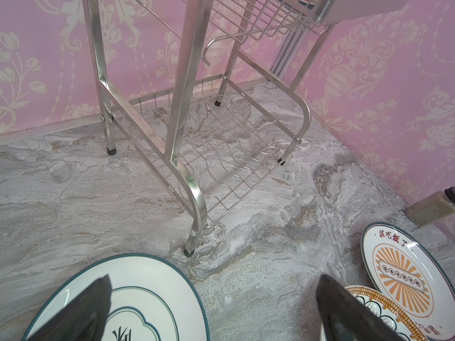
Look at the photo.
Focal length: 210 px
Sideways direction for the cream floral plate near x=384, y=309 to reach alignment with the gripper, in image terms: left.
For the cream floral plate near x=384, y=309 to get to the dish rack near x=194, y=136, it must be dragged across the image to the left.
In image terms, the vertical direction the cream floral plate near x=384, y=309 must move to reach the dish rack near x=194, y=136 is up.
